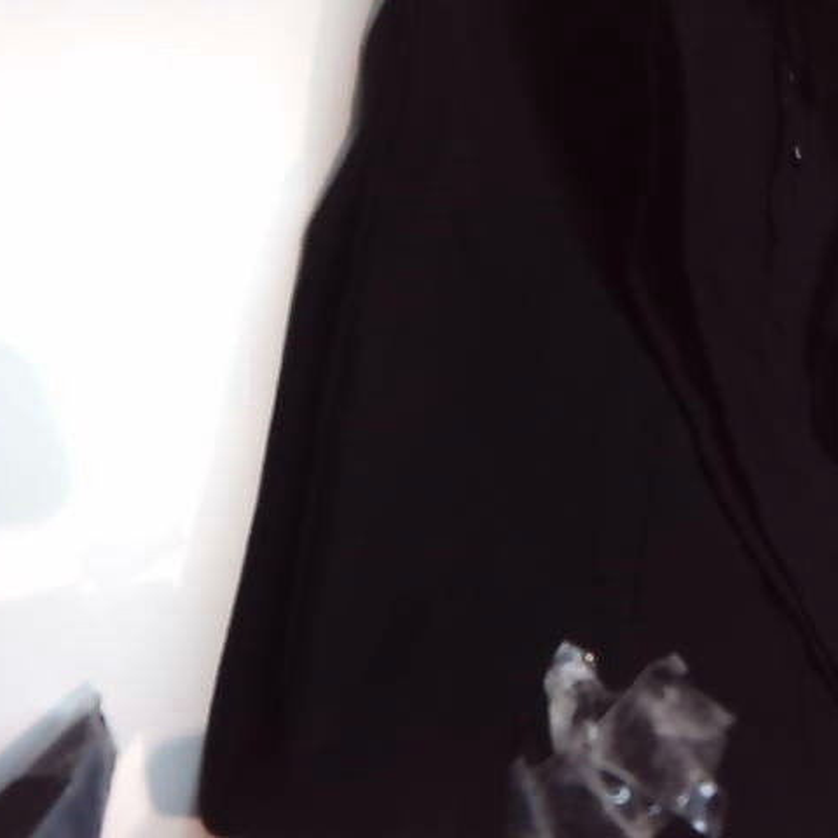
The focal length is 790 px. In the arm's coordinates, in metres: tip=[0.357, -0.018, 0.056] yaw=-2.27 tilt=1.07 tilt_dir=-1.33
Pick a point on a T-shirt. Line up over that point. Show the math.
T-shirt: pixel (542, 435)
Spot straight below the gripper: (160, 719)
Offset right in the picture ≈ 0.096 m
Offset up in the picture ≈ 0.063 m
Picture right, in the arm's axes = (cos(yaw), sin(yaw)) = (cos(-2.27), sin(-2.27)) = (-0.644, -0.765)
Picture up, in the arm's axes = (-sin(yaw), cos(yaw)) = (0.765, -0.644)
Move = offset right × picture right + offset up × picture up = 0.096 × (-0.644, -0.765) + 0.063 × (0.765, -0.644) = (-0.014, -0.114) m
Goal = tip + move = (0.357, -0.018) + (-0.014, -0.114) = (0.343, -0.132) m
Length of the move = √((-0.014)² + (-0.114)²) = 0.115 m
Lined up already (within 0.02 m)? 0.115 ≥ 0.02, so no
